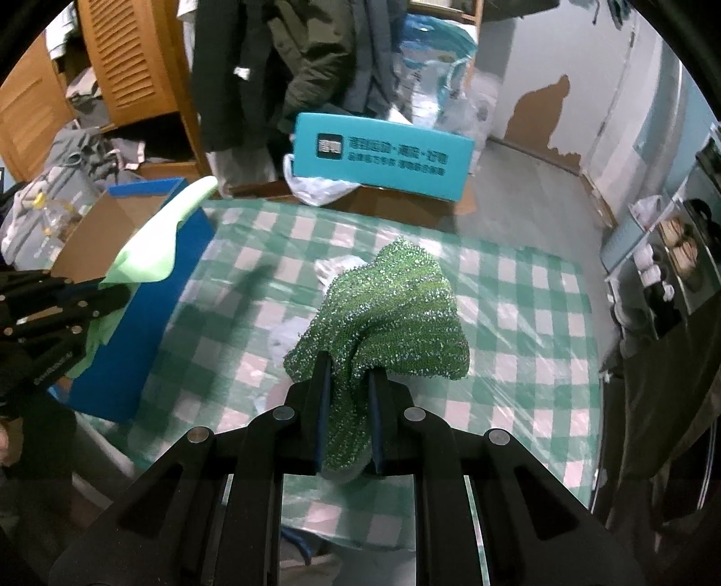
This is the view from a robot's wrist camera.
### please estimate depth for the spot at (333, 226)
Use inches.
About 15.1 inches

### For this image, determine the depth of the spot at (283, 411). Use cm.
About 7.5 centimetres

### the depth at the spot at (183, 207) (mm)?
About 171 millimetres

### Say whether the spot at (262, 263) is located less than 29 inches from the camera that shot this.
Yes

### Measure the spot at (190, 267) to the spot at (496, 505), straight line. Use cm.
About 39.8 centimetres

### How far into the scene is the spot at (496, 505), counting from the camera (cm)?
About 4.3 centimetres

